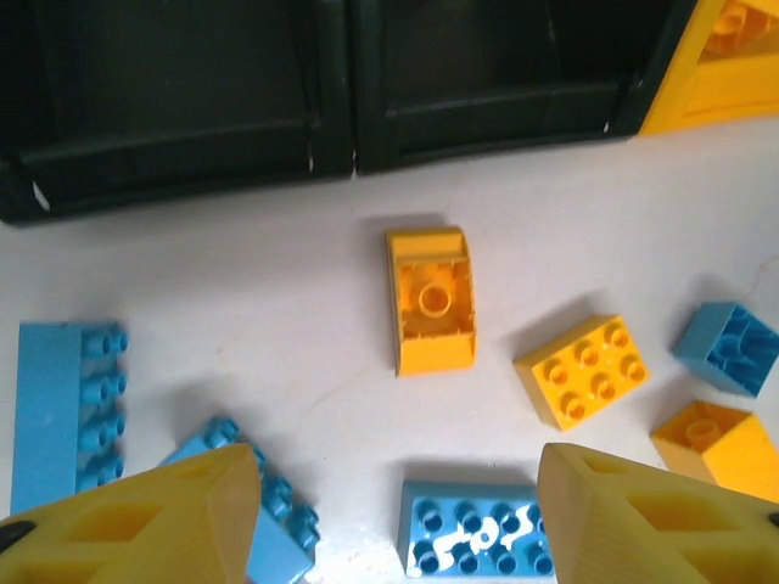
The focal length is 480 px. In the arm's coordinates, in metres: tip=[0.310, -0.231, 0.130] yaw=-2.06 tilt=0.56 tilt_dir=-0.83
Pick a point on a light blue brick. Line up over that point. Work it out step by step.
Light blue brick: pixel (464, 529)
Where the gripper would land: (344, 393)
Offset right in the image ≈ 0.045 m
Offset up in the image ≈ -0.053 m
Image right, in the arm's axes = (cos(yaw), sin(yaw)) = (cos(-2.06), sin(-2.06)) = (-0.470, -0.883)
Image up, in the arm's axes = (-sin(yaw), cos(yaw)) = (0.883, -0.470)
Move = offset right × image right + offset up × image up = 0.045 × (-0.470, -0.883) + (-0.053) × (0.883, -0.470) = (-0.068, -0.015) m
Target = tip + move = (0.310, -0.231) + (-0.068, -0.015) = (0.242, -0.246) m
Distance to move = √((-0.068)² + (-0.015)²) = 0.070 m
Lined up before moving (within 0.02 m)? 0.070 ≥ 0.02, so no
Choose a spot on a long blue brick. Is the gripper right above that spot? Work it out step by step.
Long blue brick: pixel (282, 556)
Where the gripper would land: (344, 393)
Offset right in the image ≈ -0.025 m
Offset up in the image ≈ -0.053 m
Image right, in the arm's axes = (cos(yaw), sin(yaw)) = (cos(-2.06), sin(-2.06)) = (-0.470, -0.883)
Image up, in the arm's axes = (-sin(yaw), cos(yaw)) = (0.883, -0.470)
Move = offset right × image right + offset up × image up = -0.025 × (-0.470, -0.883) + (-0.053) × (0.883, -0.470) = (-0.035, 0.047) m
Target = tip + move = (0.310, -0.231) + (-0.035, 0.047) = (0.275, -0.184) m
Distance to move = √((-0.035)² + 0.047²) = 0.059 m
Lined up (within 0.02 m)? 0.059 ≥ 0.02, so no
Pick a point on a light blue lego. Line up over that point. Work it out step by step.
Light blue lego: pixel (726, 347)
Where the gripper would land: (344, 393)
Offset right in the image ≈ 0.179 m
Offset up in the image ≈ 0.015 m
Image right, in the arm's axes = (cos(yaw), sin(yaw)) = (cos(-2.06), sin(-2.06)) = (-0.470, -0.883)
Image up, in the arm's axes = (-sin(yaw), cos(yaw)) = (0.883, -0.470)
Move = offset right × image right + offset up × image up = 0.179 × (-0.470, -0.883) + 0.015 × (0.883, -0.470) = (-0.071, -0.165) m
Target = tip + move = (0.310, -0.231) + (-0.071, -0.165) = (0.239, -0.396) m
Distance to move = √((-0.071)² + (-0.165)²) = 0.180 m
Lined up before moving (within 0.02 m)? 0.180 ≥ 0.02, so no
